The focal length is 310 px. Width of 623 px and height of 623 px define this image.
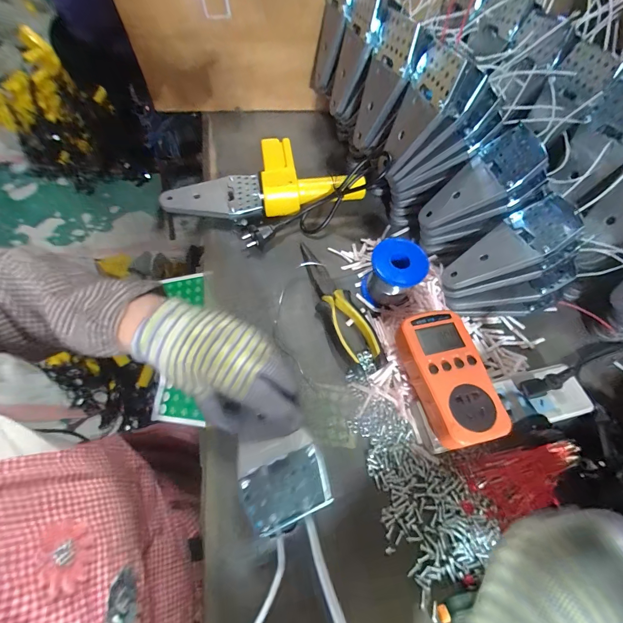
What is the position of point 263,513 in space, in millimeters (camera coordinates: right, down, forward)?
(-37, 154, 239)

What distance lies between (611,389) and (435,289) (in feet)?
0.735

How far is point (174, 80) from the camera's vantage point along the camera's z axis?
1.619 feet

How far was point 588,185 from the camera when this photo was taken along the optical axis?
0.335m

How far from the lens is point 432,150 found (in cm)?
35.4

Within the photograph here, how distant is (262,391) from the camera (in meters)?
0.246

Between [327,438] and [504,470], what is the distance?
0.551 feet

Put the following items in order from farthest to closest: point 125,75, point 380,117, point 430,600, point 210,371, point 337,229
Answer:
1. point 125,75
2. point 337,229
3. point 380,117
4. point 430,600
5. point 210,371

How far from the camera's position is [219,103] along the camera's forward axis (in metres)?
0.547

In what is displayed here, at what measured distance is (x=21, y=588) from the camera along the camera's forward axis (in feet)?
0.531

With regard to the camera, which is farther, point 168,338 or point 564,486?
point 564,486

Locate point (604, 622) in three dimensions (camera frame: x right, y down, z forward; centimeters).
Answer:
(17.5, 18.6, 18.7)

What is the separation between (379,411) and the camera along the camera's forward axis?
0.327 m

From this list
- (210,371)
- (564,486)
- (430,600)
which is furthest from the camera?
(564,486)

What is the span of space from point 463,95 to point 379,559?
0.436 m

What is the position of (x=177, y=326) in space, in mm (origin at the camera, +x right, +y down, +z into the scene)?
(-109, 13, 254)

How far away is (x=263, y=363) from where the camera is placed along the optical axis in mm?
251

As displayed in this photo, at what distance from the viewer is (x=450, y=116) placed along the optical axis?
1.036 feet

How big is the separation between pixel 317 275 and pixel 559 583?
32.5cm

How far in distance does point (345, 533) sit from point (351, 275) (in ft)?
0.916

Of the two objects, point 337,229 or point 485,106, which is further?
point 337,229

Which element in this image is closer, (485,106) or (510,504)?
(510,504)

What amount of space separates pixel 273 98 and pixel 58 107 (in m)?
1.808
